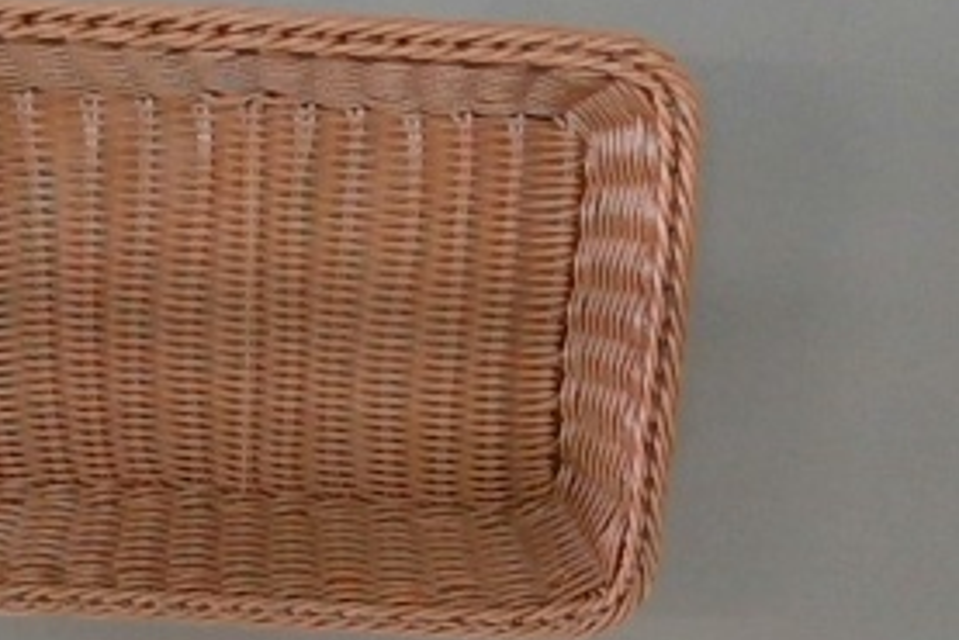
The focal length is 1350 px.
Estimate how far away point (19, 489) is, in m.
0.58
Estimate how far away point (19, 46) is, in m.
0.49
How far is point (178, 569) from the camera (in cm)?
54.8
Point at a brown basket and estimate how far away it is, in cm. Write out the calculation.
Location: (199, 313)
Edges: (208, 618), (242, 10)
Apparent size = sqrt((242 - 208)^2 + (618 - 10)^2) = 609 px
Real size ≈ 23.7 cm
Distance = focal length * real size / apparent size = 1350 * 23.7 / 609 = 52.5 cm
